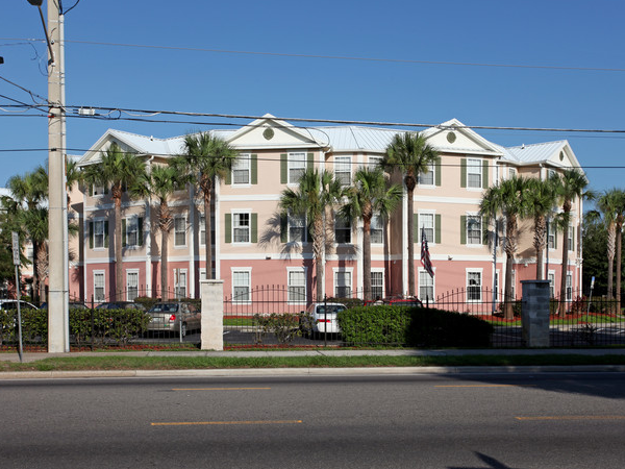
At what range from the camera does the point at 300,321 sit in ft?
68.0

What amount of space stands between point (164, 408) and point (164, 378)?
4374mm

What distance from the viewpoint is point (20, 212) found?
136 ft

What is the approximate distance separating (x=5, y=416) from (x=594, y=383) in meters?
11.5

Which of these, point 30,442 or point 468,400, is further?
point 468,400

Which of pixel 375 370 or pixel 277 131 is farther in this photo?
pixel 277 131

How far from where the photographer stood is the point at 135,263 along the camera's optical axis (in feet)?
133

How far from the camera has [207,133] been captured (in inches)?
1384

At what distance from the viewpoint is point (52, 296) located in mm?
18224

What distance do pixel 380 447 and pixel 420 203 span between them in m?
31.6

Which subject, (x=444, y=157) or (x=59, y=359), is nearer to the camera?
(x=59, y=359)

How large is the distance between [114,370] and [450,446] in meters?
9.73

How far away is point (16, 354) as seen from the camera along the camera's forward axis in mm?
18103

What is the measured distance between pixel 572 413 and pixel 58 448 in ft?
25.1

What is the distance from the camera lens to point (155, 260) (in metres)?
40.2

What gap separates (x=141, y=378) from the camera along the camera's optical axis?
48.0 ft

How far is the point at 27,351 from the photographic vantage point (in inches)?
745

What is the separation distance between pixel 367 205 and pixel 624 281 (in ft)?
159

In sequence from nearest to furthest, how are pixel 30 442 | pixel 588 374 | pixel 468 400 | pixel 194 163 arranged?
pixel 30 442 → pixel 468 400 → pixel 588 374 → pixel 194 163

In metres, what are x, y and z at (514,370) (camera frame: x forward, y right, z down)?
(16.16, 5.12, 3.46)

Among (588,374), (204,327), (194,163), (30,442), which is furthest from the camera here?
(194,163)

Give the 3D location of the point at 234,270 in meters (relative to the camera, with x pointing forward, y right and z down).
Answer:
(37.96, -4.65, 2.15)

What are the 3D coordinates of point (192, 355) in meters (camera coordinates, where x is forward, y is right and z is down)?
(17.39, -3.30, 3.33)
